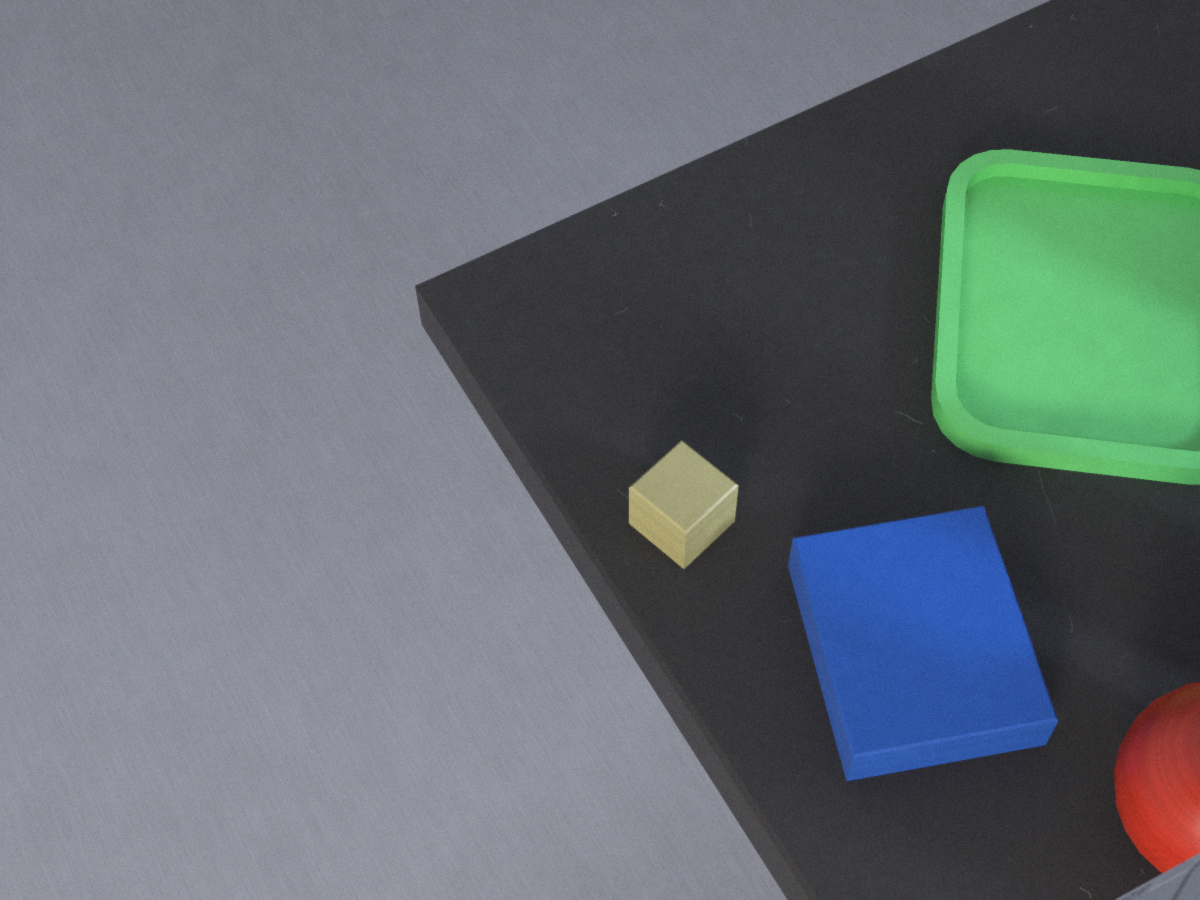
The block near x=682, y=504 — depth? 58.7cm.
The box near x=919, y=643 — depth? 56.4cm.
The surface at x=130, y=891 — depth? 145.2cm.
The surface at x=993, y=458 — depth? 62.4cm.
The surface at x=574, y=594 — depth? 159.2cm.
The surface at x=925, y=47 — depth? 195.0cm.
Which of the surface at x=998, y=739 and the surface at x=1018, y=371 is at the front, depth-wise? The surface at x=998, y=739.
